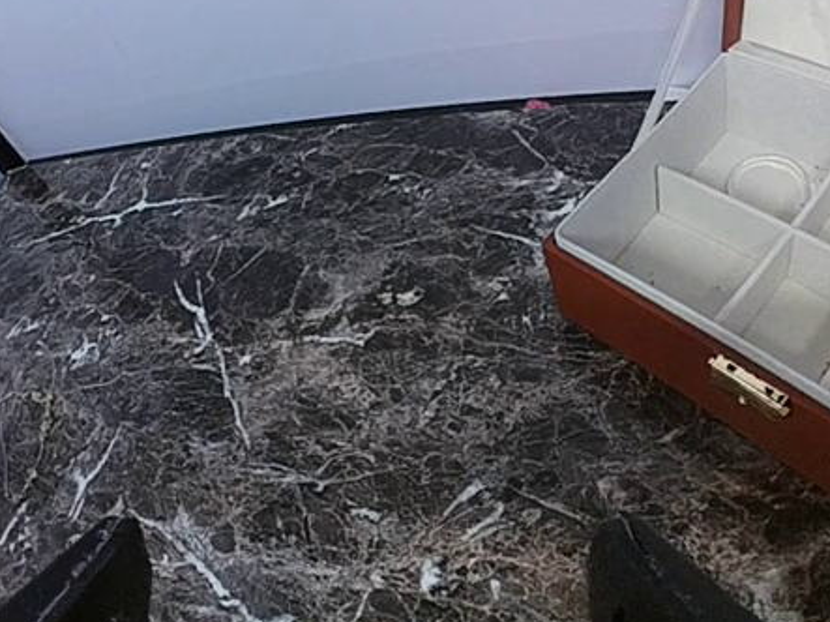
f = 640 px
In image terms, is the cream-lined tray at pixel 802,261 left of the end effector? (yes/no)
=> no
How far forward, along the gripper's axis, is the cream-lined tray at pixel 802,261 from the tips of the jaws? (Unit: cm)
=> 16.6
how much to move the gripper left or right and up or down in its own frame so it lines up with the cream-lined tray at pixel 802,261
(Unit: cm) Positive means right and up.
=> [20.8, -3.8]
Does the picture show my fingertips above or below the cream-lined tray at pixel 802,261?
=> below
